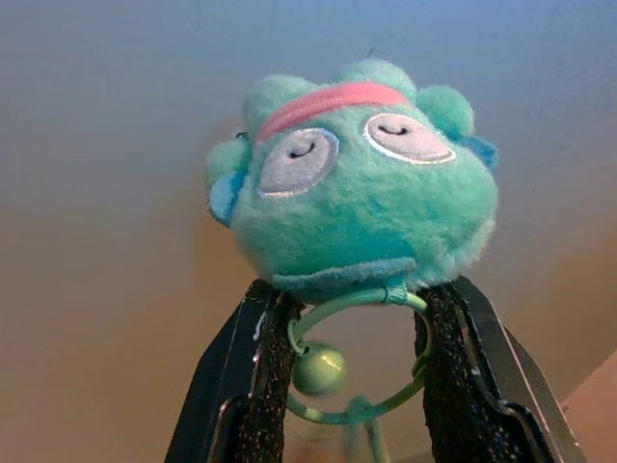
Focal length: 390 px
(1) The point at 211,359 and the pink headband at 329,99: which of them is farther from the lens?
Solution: I'd go with the pink headband at 329,99.
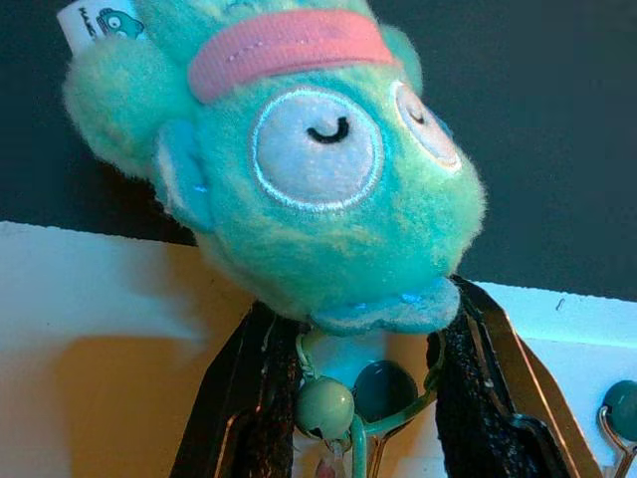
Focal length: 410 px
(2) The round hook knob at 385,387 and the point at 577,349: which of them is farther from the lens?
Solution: I'd go with the point at 577,349.
